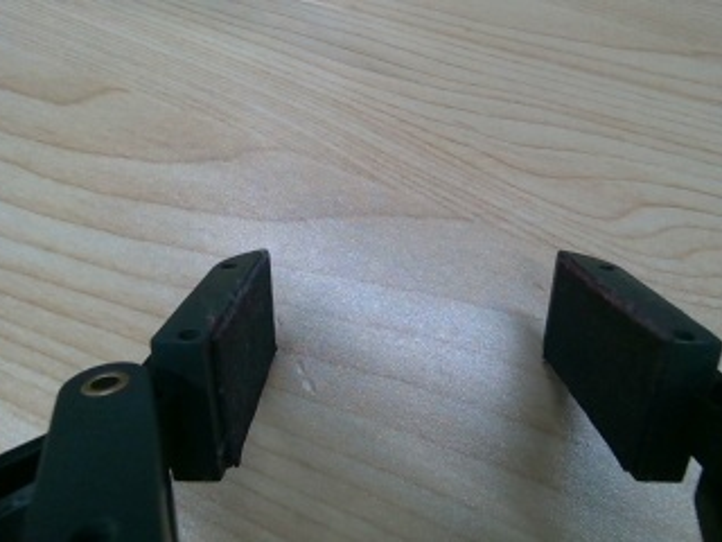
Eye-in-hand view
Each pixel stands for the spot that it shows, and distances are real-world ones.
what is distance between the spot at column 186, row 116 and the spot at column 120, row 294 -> ~2.3 in
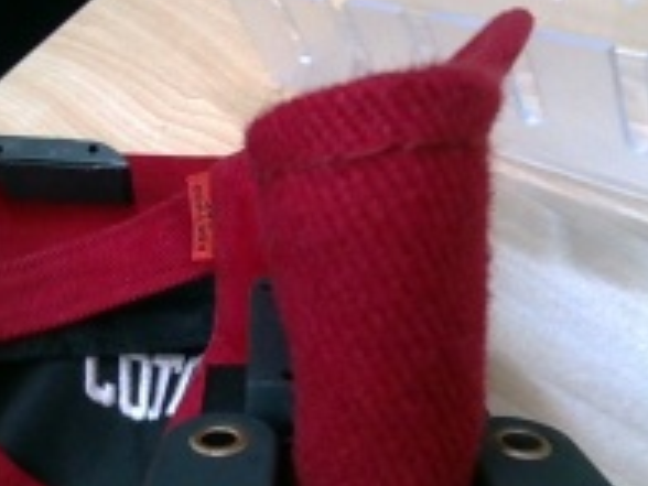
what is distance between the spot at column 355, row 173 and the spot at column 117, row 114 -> ~15.2 in
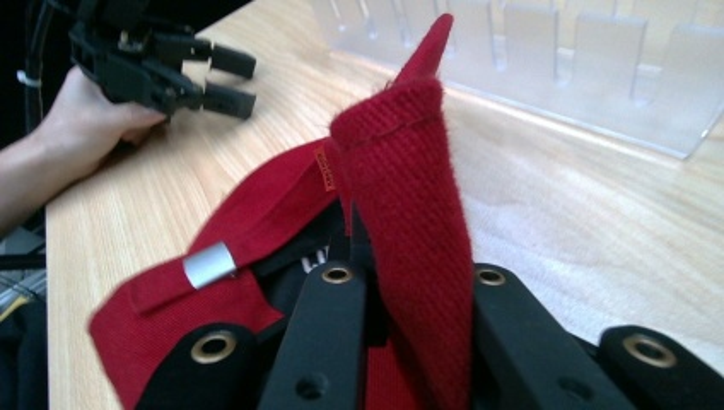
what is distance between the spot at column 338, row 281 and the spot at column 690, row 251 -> ~6.7 in
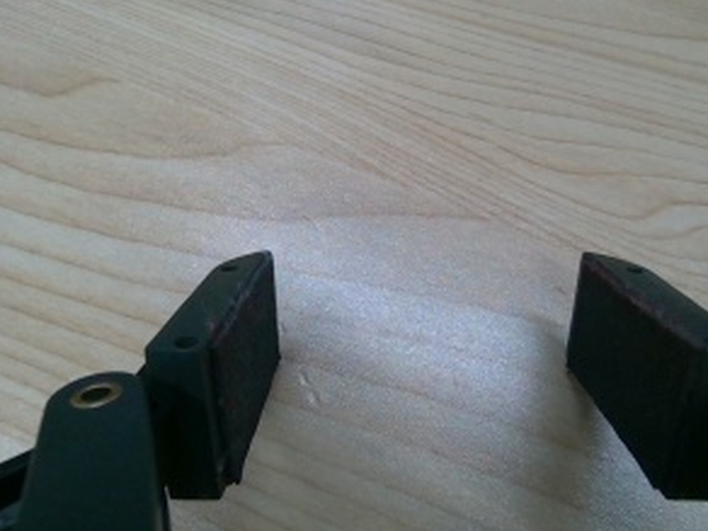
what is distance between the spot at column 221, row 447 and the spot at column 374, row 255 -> ~2.5 in
